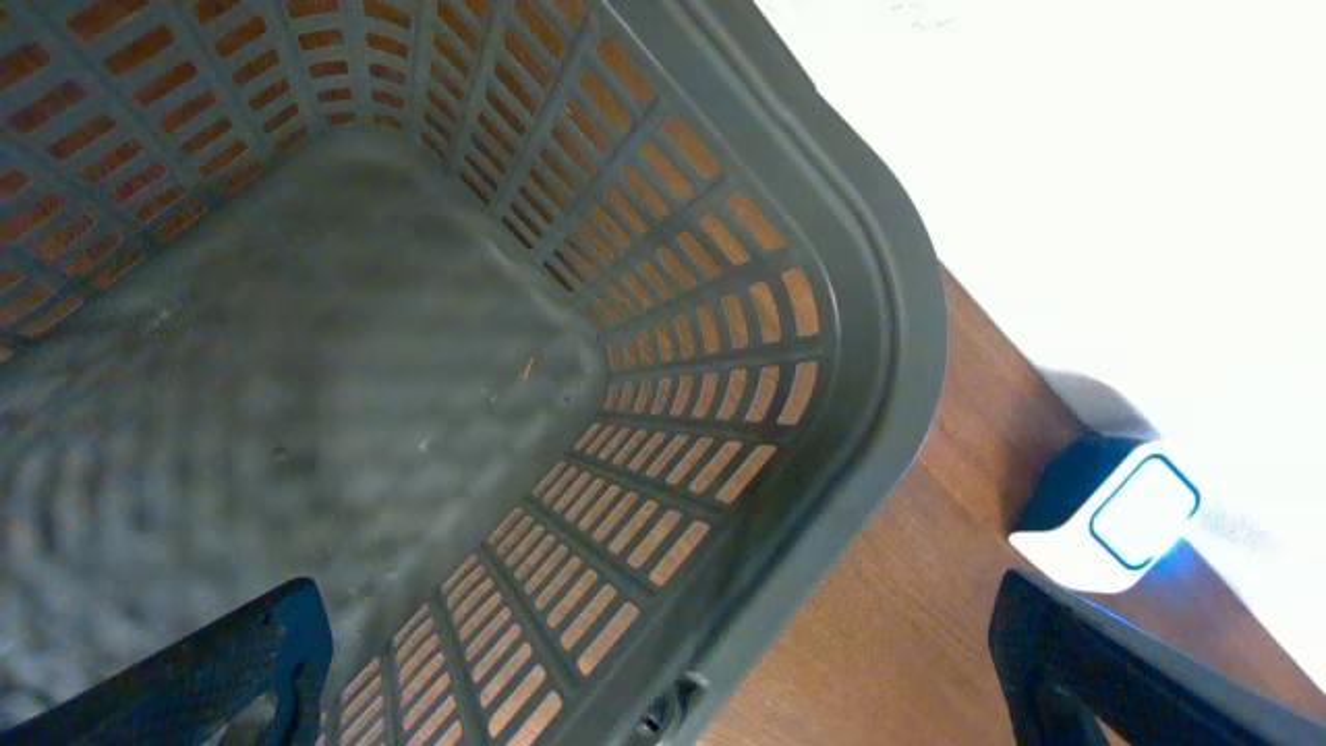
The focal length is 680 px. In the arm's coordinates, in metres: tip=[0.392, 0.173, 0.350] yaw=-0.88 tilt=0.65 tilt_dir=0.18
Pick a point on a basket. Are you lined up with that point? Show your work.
Basket: pixel (471, 291)
Spot straight below the gripper: (469, 479)
Gap right in the picture: about -0.004 m
Gap up in the picture: about 0.116 m
Picture right, in the arm's axes = (cos(yaw), sin(yaw)) = (cos(-0.88), sin(-0.88)) = (0.637, -0.771)
Picture up, in the arm's axes = (-sin(yaw), cos(yaw)) = (0.771, 0.637)
Move = gap right * picture right + gap up * picture up = -0.004 * (0.637, -0.771) + 0.116 * (0.771, 0.637) = (0.087, 0.077) m
Target = tip + move = (0.392, 0.173) + (0.087, 0.077) = (0.479, 0.250) m
Length of the move = sqrt(0.087^2 + 0.077^2) = 0.116 m
Lined up (within 0.02 m)? 0.116 >= 0.02, so no
